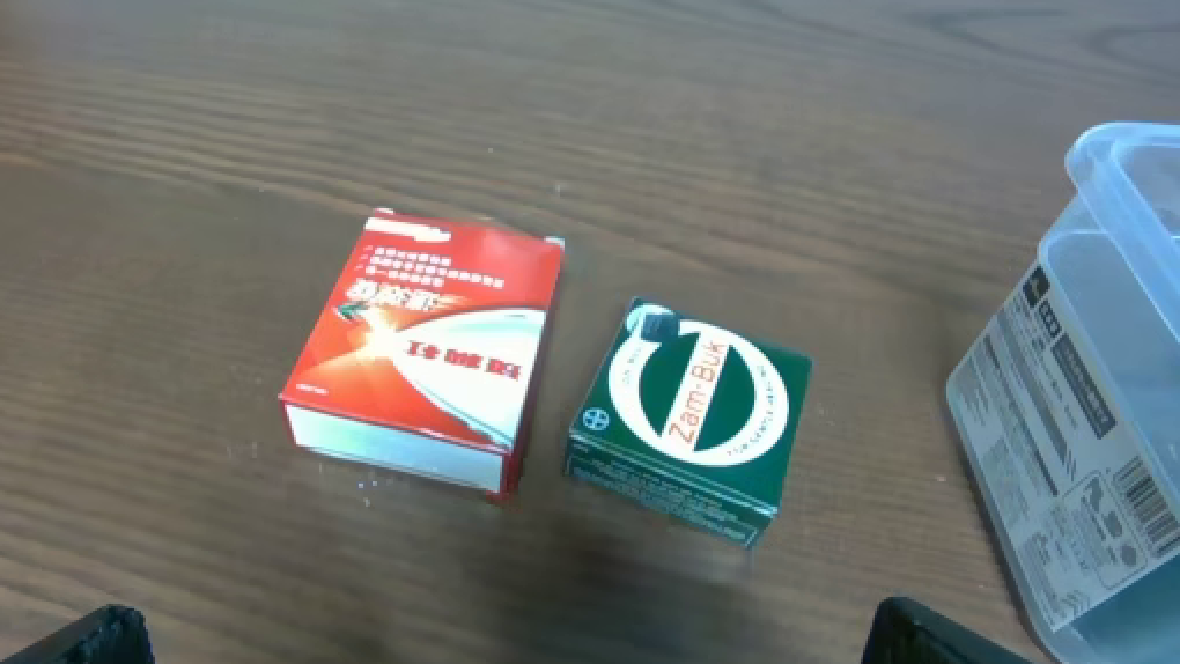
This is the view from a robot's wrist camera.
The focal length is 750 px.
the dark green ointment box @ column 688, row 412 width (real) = 6.1 centimetres
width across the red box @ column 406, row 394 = 6.9 centimetres
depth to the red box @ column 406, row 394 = 22.3 centimetres
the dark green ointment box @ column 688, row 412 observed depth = 22.7 centimetres
